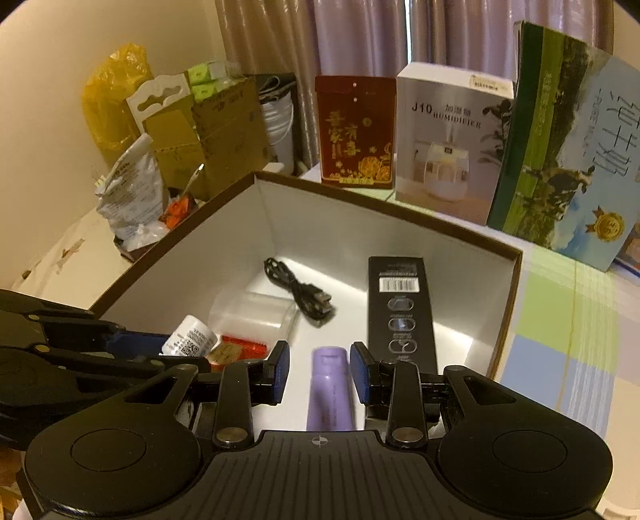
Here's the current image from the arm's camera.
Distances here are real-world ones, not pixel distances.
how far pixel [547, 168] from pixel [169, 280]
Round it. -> around 40 centimeters
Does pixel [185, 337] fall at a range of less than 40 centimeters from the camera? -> yes
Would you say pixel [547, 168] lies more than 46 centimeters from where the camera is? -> no
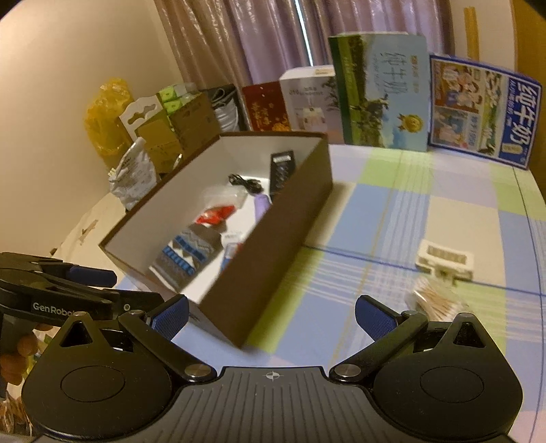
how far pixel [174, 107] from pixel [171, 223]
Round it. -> around 117 centimeters
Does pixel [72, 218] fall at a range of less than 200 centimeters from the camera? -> yes
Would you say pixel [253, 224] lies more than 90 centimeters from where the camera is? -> no
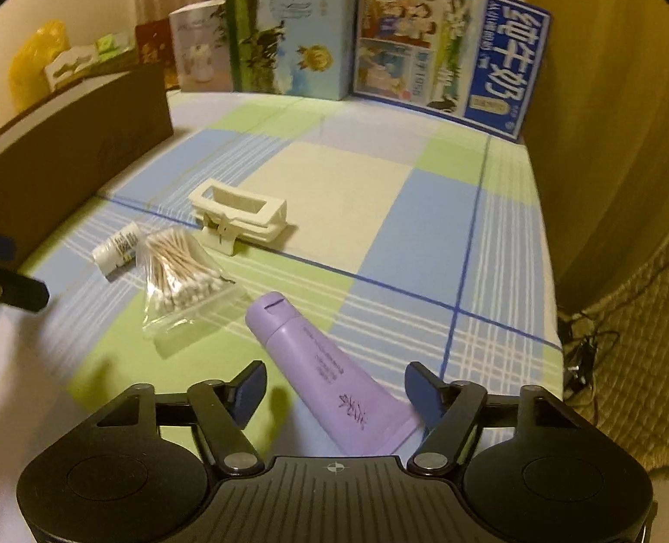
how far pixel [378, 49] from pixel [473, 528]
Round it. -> around 54 centimeters
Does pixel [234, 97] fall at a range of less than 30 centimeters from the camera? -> no
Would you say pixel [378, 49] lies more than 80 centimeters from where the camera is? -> no
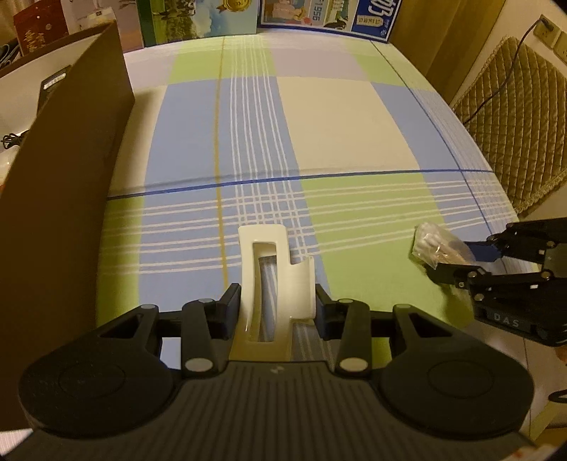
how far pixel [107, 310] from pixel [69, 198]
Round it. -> around 9 centimeters
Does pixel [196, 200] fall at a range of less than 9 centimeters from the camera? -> no
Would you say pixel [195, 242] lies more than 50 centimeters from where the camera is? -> no
